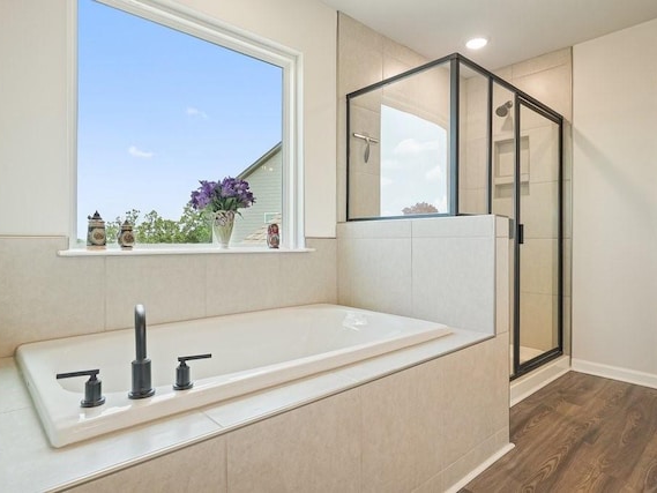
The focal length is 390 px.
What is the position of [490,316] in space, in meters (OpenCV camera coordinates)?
(0.77, 0.33, 1.83)

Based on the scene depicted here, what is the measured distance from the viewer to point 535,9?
250cm

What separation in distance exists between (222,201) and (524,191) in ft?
6.71

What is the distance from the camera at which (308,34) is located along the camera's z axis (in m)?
2.45

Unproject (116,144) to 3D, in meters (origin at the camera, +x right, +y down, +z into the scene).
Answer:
(-1.05, -0.50, 1.95)

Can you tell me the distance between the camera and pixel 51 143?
165 cm

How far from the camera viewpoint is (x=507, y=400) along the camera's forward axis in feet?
6.14

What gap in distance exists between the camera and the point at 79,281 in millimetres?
1704

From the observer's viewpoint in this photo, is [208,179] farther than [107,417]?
Yes

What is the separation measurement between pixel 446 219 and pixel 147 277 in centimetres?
151

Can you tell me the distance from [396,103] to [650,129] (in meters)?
1.75

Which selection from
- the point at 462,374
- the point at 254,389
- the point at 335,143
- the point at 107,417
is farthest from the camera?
the point at 335,143

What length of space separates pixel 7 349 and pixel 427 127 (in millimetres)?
2271

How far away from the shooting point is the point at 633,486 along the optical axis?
1.55m

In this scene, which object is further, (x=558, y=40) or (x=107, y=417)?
(x=558, y=40)

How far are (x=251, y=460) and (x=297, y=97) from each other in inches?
83.1

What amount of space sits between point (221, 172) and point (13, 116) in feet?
3.15

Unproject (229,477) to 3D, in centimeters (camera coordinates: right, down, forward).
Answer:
(-23, 55, 93)

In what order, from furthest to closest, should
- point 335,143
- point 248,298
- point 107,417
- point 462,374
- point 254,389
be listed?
point 335,143, point 248,298, point 462,374, point 254,389, point 107,417

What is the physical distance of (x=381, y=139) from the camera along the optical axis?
2601 millimetres

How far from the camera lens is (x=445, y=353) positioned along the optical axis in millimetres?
1531

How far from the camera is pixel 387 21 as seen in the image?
2694mm

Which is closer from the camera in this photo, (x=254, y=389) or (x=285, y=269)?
(x=254, y=389)
